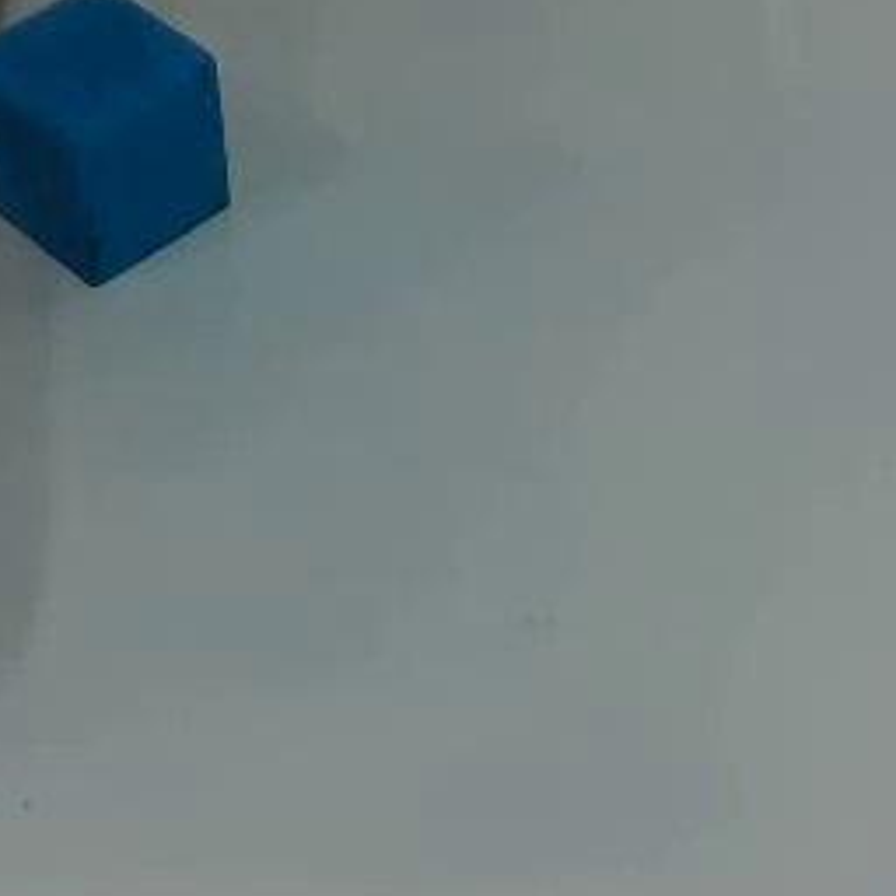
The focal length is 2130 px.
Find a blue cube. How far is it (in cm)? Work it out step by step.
Location: (96, 117)
Edge pixels: (38, 16), (162, 248)
Size in the image = sqrt((162 - 38)^2 + (248 - 16)^2) = 263 px
Actual size ≈ 6.7 cm
Depth = focal length * actual size / size in the image = 2130 * 6.7 / 263 = 54.3 cm
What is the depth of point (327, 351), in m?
0.55
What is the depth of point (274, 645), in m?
0.49
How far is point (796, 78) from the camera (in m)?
0.62
